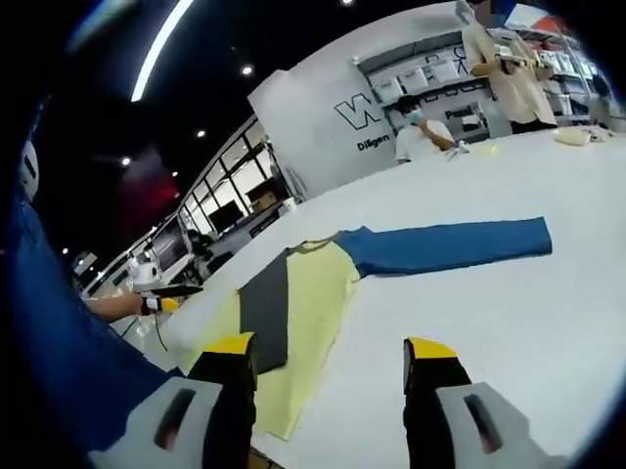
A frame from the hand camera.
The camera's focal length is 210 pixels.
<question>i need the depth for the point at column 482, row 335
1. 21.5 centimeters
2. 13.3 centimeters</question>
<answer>2</answer>
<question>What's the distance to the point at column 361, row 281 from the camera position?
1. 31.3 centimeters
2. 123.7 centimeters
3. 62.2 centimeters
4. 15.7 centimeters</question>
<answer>1</answer>
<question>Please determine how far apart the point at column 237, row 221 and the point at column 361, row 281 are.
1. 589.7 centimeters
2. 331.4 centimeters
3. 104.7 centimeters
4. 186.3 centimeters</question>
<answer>2</answer>
